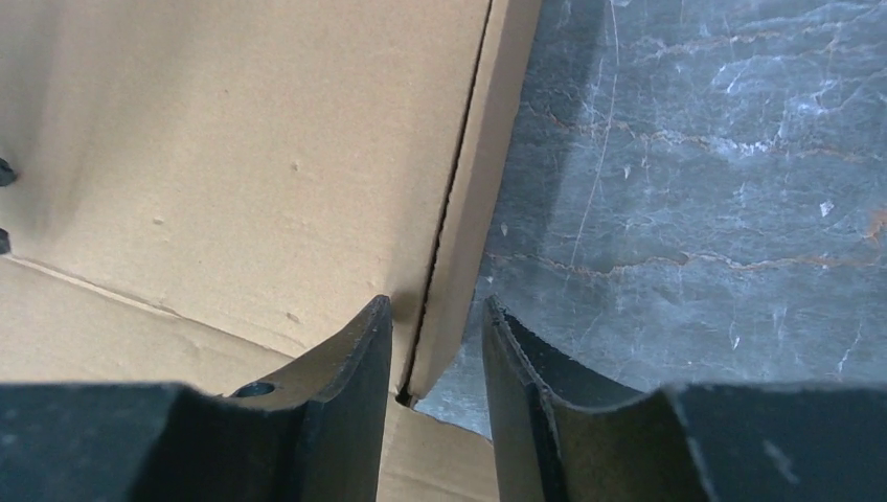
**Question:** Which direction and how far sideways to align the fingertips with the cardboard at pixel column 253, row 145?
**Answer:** Left: 7.1cm

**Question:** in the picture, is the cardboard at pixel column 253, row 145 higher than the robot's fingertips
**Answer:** Yes

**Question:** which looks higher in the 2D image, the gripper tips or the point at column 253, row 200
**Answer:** The point at column 253, row 200

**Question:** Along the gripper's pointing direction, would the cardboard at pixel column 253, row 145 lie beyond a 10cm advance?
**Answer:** No

